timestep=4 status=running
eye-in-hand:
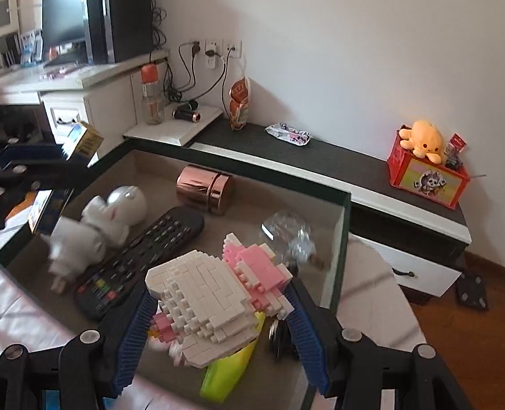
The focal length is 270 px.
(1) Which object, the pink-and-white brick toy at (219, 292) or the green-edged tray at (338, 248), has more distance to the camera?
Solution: The green-edged tray
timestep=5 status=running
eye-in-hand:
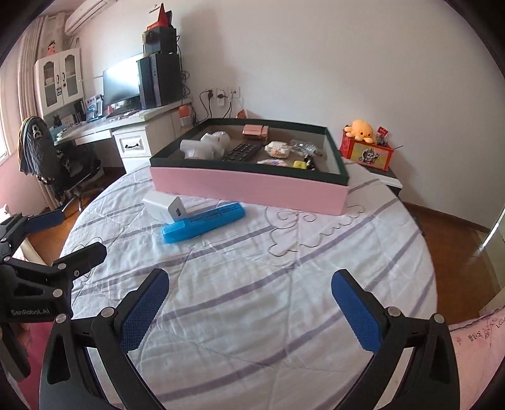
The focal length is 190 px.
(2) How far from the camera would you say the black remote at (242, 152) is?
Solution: ~13.5 inches
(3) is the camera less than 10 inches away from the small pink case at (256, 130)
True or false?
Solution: False
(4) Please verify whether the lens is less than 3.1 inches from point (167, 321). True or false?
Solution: False
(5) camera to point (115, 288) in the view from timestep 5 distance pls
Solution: ~6.1 inches
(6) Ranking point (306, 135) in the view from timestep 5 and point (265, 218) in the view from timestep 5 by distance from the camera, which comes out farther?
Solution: Point (306, 135) in the view from timestep 5
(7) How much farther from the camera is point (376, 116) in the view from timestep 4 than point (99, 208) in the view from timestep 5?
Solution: 30.7 inches
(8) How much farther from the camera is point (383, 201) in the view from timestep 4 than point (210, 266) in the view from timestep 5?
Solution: 27.8 inches
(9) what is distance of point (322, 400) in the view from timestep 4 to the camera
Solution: ~6.5 inches
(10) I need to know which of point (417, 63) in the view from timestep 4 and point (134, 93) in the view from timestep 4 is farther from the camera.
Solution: Point (134, 93) in the view from timestep 4
